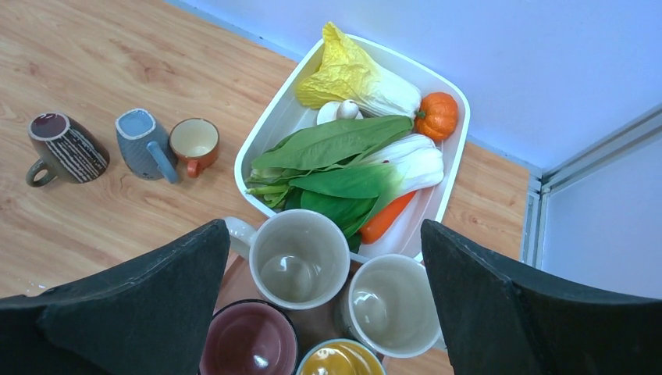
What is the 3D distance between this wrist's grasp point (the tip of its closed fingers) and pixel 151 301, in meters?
0.078

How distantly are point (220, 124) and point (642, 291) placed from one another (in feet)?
2.001

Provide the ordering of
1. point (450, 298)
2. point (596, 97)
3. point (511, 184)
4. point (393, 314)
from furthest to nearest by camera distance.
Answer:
point (511, 184) > point (596, 97) > point (393, 314) > point (450, 298)

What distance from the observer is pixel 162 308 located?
0.087m

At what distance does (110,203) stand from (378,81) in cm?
42.5

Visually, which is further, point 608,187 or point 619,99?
point 608,187

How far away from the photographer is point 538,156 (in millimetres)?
623

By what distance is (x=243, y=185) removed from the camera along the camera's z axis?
1.347ft

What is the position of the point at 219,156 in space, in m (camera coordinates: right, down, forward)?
(-0.164, -0.044, 0.509)

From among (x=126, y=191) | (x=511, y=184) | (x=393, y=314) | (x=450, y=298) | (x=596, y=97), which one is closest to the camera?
(x=450, y=298)

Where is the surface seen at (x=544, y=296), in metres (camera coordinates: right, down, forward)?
(0.042, 0.021, 0.064)

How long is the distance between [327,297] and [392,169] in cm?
21.2

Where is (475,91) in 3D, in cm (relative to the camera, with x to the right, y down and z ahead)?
(24.9, -15.9, 56.3)

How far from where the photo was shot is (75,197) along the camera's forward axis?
1.449 ft

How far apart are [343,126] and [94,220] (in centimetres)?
35.5

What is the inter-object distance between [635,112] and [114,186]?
0.753 metres

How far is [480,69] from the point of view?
1.730 ft

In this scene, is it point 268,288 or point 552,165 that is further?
point 552,165

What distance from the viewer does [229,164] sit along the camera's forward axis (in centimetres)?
50.6

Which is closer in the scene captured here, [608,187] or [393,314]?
[393,314]

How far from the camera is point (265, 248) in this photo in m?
0.356

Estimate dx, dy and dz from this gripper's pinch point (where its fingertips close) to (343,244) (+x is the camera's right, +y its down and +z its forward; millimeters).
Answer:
(21, 39, 172)

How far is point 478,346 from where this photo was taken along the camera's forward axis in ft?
0.297

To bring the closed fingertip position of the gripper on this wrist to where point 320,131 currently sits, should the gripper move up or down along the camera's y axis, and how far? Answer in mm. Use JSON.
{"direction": "up", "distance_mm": 93}

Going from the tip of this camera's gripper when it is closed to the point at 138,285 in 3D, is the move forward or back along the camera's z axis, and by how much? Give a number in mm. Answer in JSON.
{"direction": "back", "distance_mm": 73}

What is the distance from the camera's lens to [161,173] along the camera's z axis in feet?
1.526

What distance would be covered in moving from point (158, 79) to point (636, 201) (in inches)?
29.08
